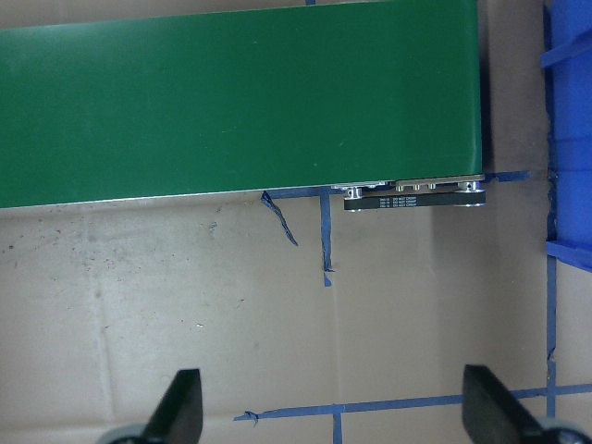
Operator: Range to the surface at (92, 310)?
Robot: Estimated at 0.459 metres.
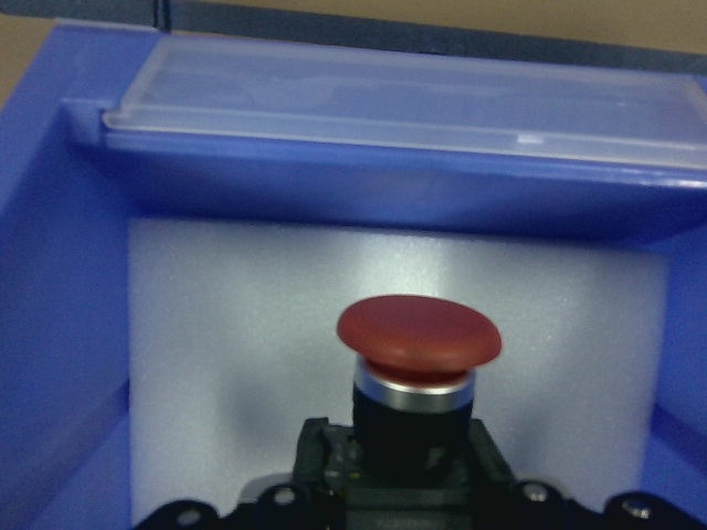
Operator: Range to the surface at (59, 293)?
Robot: Estimated at 0.119 metres.
